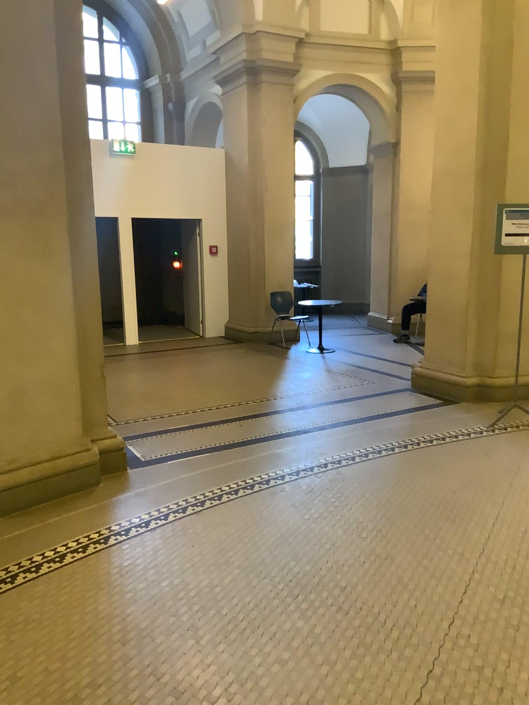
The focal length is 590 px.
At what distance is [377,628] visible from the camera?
91.9 inches

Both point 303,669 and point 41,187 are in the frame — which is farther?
point 41,187

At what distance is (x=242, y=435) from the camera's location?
15.3 feet

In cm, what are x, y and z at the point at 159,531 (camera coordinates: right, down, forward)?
(-55, 100, 313)

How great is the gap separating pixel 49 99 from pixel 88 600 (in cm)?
269

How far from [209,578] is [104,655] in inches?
24.2

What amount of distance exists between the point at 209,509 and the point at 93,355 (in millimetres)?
1290

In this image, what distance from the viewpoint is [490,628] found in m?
2.32

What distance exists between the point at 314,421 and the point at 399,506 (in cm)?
162

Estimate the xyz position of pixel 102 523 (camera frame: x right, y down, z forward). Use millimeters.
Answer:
(-892, 987, 3234)

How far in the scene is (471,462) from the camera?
13.2 ft

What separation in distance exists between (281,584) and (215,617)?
1.19 feet

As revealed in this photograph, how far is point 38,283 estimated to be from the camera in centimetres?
346

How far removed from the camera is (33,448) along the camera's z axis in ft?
11.6

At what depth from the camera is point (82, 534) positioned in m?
3.11

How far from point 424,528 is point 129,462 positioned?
2.05m

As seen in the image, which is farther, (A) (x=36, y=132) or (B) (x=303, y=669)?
(A) (x=36, y=132)

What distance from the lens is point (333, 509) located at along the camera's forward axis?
11.1 ft

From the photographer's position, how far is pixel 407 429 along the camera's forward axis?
4.70 meters

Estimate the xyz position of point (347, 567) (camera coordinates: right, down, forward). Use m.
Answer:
(0.40, 1.05, 2.77)
